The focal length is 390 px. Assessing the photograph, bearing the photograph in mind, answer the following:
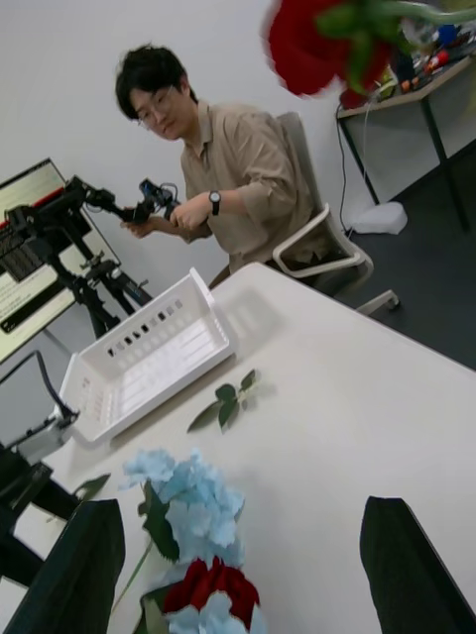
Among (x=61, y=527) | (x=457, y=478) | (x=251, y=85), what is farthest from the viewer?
(x=251, y=85)

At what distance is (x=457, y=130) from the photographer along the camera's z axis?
2494mm

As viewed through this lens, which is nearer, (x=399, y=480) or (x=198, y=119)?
(x=399, y=480)

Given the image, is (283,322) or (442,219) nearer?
(283,322)

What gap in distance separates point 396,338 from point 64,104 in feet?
6.636

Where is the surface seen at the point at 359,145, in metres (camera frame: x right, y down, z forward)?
(0.772, -1.060, 2.366)

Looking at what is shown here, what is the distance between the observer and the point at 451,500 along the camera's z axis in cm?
34.8

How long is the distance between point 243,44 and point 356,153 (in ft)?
2.939

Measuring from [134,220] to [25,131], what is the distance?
41.83 inches

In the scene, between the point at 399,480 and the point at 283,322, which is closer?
the point at 399,480

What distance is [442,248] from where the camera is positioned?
1.927 m

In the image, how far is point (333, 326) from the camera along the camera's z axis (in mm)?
655

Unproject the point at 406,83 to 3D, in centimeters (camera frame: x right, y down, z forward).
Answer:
(77.0, -104.7, 171.6)

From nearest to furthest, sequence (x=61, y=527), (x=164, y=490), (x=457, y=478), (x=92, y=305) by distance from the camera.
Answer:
(x=457, y=478), (x=164, y=490), (x=61, y=527), (x=92, y=305)

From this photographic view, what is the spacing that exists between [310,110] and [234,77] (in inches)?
18.74

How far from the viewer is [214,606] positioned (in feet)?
0.979

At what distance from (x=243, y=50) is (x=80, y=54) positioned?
812mm

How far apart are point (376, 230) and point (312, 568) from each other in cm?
235.0

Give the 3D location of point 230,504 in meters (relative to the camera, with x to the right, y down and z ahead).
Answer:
(-0.003, 0.223, 0.463)

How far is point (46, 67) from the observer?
182.4 cm

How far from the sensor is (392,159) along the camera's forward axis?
2462mm

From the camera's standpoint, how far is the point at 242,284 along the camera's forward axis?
1.012 meters

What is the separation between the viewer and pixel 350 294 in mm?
2080
